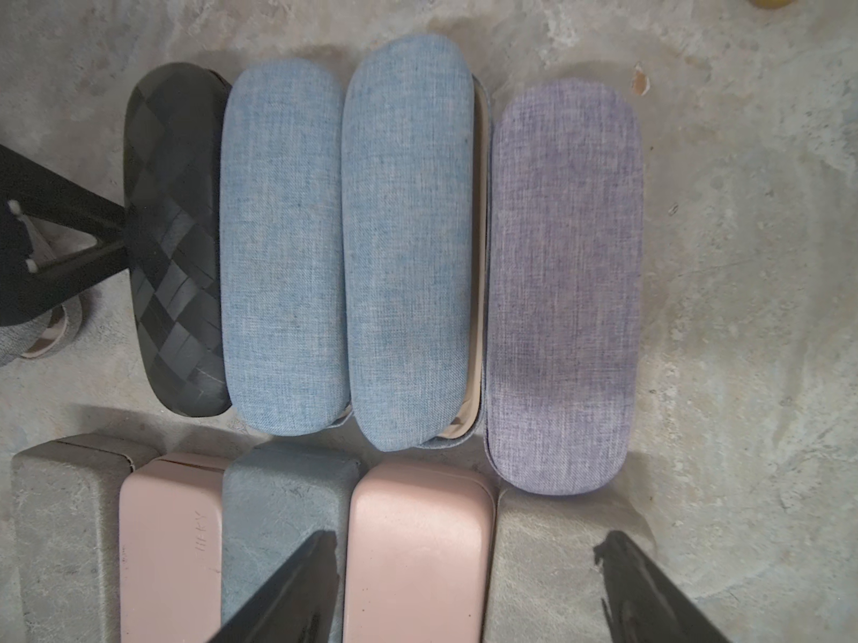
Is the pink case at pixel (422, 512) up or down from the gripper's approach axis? down
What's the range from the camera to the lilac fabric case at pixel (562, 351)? 14.5 centimeters
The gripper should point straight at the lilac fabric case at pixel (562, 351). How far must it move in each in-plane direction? 3.7 centimeters right / 1.9 centimeters up
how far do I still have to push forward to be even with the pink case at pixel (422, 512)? 5.5 centimeters
